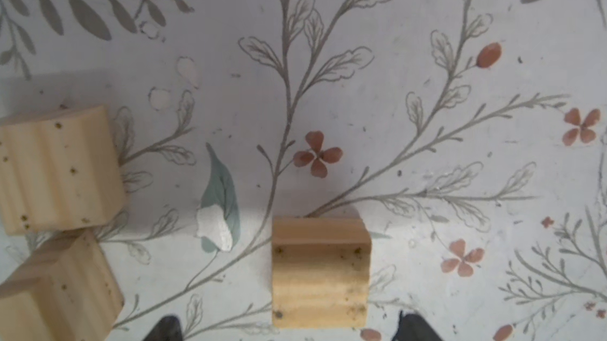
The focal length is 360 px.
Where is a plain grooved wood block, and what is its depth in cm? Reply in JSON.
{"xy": [51, 154], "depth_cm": 9.7}
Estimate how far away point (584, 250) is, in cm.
12.7
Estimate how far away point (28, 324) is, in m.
0.094
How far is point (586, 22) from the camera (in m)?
0.106
